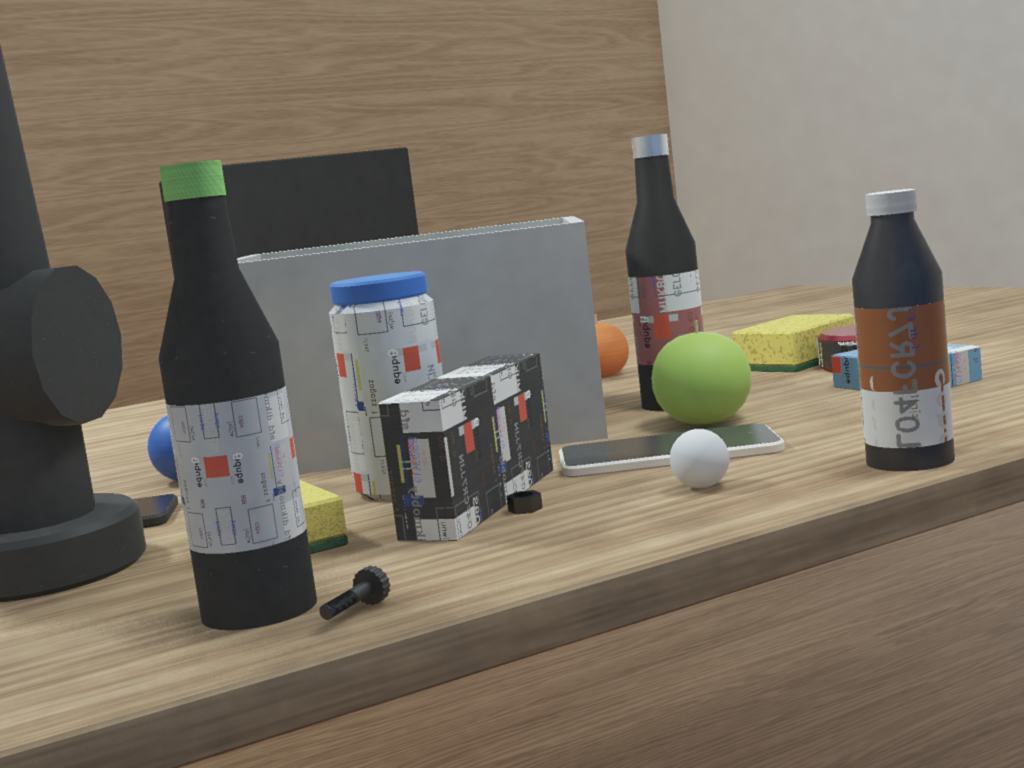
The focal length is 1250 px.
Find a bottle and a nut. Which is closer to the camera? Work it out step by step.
Bottle: at (229, 420), depth ≈ 61.0 cm
Nut: at (524, 502), depth ≈ 78.2 cm
Compare the depths: 61.0 < 78.2
Answer: bottle
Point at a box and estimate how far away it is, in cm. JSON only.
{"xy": [465, 445], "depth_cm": 75.7}
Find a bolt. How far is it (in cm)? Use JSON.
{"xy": [363, 591], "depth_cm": 62.8}
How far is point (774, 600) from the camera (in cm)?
252.4
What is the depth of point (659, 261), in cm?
104.5
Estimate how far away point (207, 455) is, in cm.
61.3
